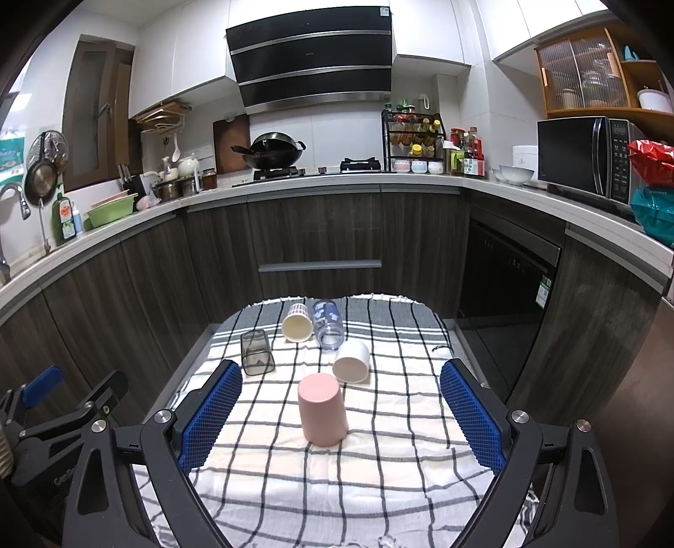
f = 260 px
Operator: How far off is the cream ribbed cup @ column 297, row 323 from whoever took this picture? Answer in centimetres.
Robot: 59.2cm.
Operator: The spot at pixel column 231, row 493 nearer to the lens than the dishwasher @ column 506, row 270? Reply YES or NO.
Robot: YES.
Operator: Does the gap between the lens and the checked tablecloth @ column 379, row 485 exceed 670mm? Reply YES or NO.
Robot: NO.
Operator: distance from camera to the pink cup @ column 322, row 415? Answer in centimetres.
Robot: 32.4cm.
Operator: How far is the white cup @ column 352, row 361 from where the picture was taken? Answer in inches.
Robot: 18.0in.
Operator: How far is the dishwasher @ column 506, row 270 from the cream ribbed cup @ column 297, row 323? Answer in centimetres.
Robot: 69.9cm.
